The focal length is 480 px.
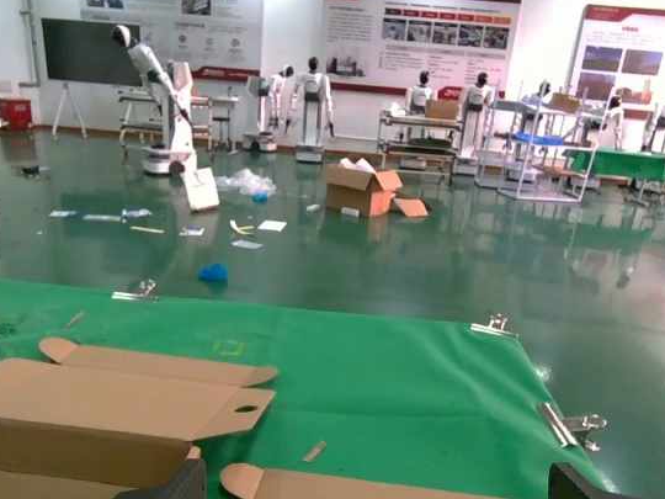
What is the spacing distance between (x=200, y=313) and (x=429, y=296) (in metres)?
2.186

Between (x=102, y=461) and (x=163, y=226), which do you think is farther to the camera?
(x=163, y=226)

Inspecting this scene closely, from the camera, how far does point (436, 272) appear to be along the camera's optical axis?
317.6cm

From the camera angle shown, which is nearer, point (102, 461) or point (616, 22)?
point (102, 461)

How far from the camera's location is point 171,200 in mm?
4406

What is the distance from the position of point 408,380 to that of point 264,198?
4241mm

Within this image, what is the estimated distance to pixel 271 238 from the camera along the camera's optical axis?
3.613 metres

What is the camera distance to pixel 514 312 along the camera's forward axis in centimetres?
263.4

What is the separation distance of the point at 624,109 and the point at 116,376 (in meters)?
6.783

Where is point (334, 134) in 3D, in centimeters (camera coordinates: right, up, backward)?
(3.0, 159.1, -678.8)

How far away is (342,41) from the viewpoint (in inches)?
252.73

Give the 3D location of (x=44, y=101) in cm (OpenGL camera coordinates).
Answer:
(-413.5, 212.5, -709.7)

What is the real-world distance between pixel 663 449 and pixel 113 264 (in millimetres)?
2800

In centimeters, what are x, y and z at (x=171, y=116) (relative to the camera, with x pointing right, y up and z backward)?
(-174.1, 144.1, -533.2)

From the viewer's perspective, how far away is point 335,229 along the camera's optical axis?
3966mm

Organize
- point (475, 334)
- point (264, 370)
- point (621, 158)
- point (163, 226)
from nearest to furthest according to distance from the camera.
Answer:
point (264, 370)
point (475, 334)
point (163, 226)
point (621, 158)

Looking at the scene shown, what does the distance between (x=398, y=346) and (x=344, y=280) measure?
225.0 centimetres

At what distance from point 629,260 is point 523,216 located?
1.215 metres

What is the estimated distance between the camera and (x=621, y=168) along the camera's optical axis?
5.181 m

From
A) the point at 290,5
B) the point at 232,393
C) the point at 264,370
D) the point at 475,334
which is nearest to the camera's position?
the point at 232,393

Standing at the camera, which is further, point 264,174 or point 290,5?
point 290,5

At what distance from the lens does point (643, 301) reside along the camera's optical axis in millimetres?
2857

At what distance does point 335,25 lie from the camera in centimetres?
638.6
